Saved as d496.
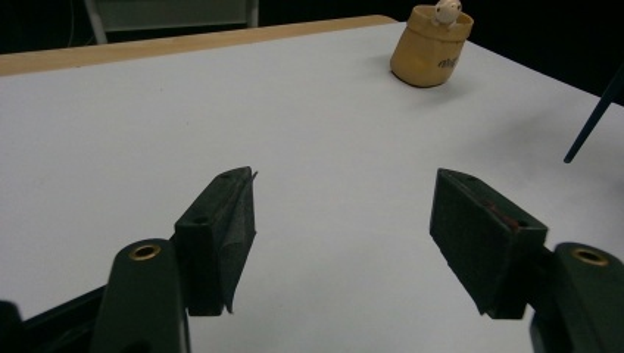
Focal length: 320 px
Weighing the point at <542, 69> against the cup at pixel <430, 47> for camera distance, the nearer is the cup at pixel <430, 47>.
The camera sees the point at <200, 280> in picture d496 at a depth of 7 cm.
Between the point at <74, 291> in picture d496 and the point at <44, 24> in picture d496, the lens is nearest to the point at <74, 291> in picture d496.
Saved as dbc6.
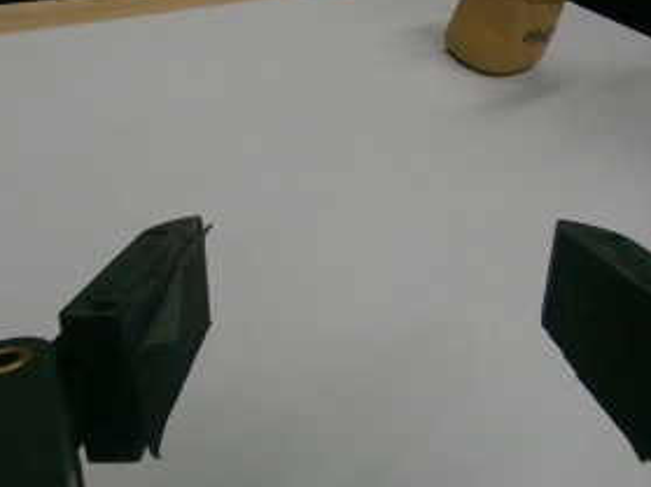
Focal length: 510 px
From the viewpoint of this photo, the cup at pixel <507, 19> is 37 cm away.
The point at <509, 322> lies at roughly 22 cm from the camera.
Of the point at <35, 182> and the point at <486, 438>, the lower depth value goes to the point at <486, 438>.
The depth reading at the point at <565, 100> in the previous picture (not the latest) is 44 cm.
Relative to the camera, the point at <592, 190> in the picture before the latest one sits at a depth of 30 cm.
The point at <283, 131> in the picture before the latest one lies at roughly 30 cm from the camera.
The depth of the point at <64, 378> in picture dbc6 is 6 cm.
